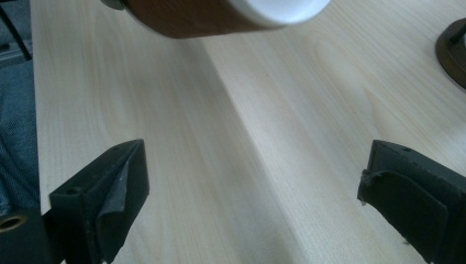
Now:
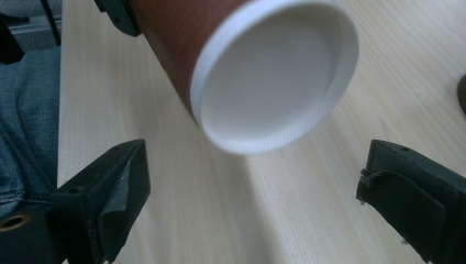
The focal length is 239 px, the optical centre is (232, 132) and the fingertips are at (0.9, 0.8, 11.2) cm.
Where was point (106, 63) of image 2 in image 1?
[80, 65]
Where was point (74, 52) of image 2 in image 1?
[46, 59]
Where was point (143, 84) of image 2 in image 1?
[120, 80]
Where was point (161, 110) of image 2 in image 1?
[140, 104]
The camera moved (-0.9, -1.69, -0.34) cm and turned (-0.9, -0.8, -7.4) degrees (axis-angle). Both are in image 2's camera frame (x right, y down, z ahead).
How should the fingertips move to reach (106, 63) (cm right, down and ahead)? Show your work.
Match in image 1: (80, 65)
Lens distortion: small
Corrected for the turn = (80, 65) rotated by (0.9, 0.8, 7.4) degrees = (94, 43)
Parallax in y = 43 - 63 = -20 px
Pixels from centre = 43 - 132 = -89 px
Depth = (focal length * move down - pixels from centre * move ahead) / parallax = (239 * (-1.69) - (-89) * (-0.34)) / (-20) = (-403.91 - 30.26) / (-20) = -434.17 / (-20) = 21.7 cm
Right of the camera = (x - centre x) * depth / focal length = (106 - 232) * 21.7 / 239 = -11.4 cm
Down from the camera = (y - centre y) * depth / focal length = (63 - 132) * 21.7 / 239 = -6.3 cm
From the fingertips = (right, down, depth) - fingertips = (-11.4, -6.3, 21.7) - (0.9, 0.8, 11.2) = (-12.3, -7.1, 10.5) cm
Between the fingers? no
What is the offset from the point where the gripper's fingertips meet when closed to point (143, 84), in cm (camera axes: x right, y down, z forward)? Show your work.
Match in image 1: (120, 80)
Lens distortion: small
Corrected for the turn = (120, 80) rotated by (0.9, 0.8, 7.4) degrees = (131, 63)
Parallax in y = 63 - 84 = -21 px
Pixels from centre = 63 - 132 = -69 px
Depth = (focal length * move down - pixels from centre * move ahead) / parallax = (239 * (-1.69) - (-69) * (-0.34)) / (-21) = (-403.91 - 23.46) / (-21) = -427.37 / (-21) = 20.4 cm
Right of the camera = (x - centre x) * depth / focal length = (143 - 232) * 20.4 / 239 = -7.6 cm
Down from the camera = (y - centre y) * depth / focal length = (84 - 132) * 20.4 / 239 = -4.1 cm
From the fingertips = (right, down, depth) - fingertips = (-7.6, -4.1, 20.4) - (0.9, 0.8, 11.2) = (-8.5, -4.9, 9.2) cm
Between the fingers? no
